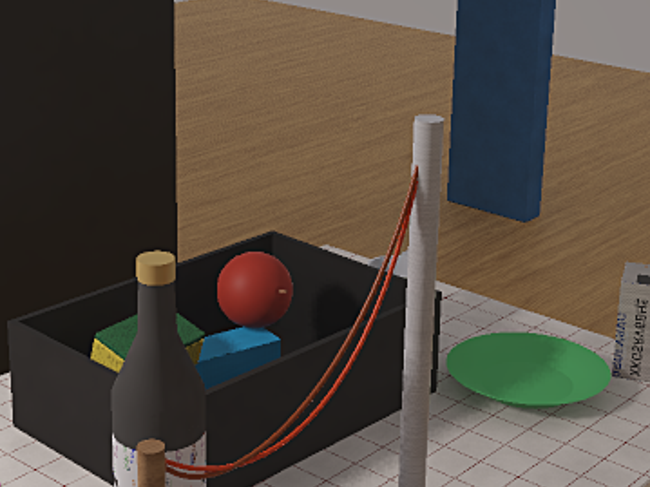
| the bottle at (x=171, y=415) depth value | 1.1 meters |
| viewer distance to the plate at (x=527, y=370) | 1.6 meters |
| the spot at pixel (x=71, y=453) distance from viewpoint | 1.4 meters |
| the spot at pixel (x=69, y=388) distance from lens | 1.3 meters |
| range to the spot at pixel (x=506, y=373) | 1.6 meters |
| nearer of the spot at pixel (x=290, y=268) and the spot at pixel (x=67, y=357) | The spot at pixel (x=67, y=357) |
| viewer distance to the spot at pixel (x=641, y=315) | 1.5 meters |
